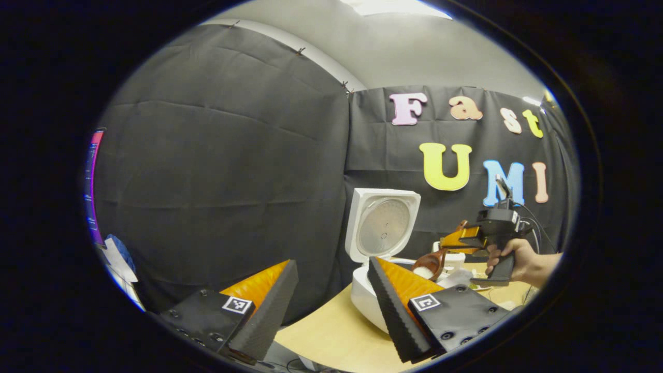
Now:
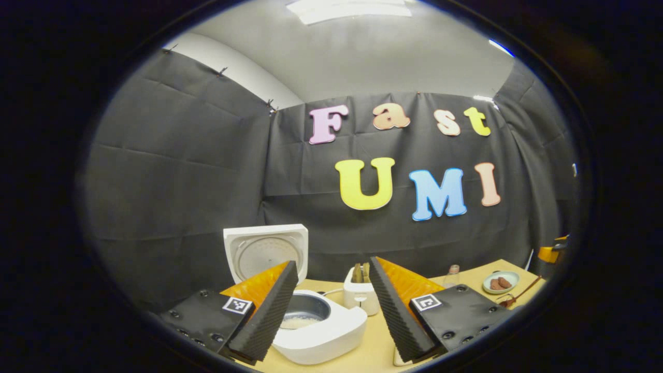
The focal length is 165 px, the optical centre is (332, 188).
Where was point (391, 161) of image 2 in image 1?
[469, 149]
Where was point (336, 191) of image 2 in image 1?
[420, 171]
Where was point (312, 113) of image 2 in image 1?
[391, 97]
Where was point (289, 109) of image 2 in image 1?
[367, 91]
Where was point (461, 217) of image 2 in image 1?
[520, 208]
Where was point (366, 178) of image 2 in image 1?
[447, 162]
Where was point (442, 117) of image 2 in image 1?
[507, 115]
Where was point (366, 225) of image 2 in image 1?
[444, 205]
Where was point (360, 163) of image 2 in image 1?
[442, 147]
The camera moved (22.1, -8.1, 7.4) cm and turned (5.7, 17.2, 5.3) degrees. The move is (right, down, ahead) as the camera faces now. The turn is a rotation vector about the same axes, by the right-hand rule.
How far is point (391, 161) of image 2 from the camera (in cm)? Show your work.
In image 1: (469, 149)
Lens distortion: too large to triangulate
Depth ≈ 93.1 cm
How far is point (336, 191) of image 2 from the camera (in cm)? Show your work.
In image 1: (420, 171)
Lens distortion: too large to triangulate
Depth ≈ 98.5 cm
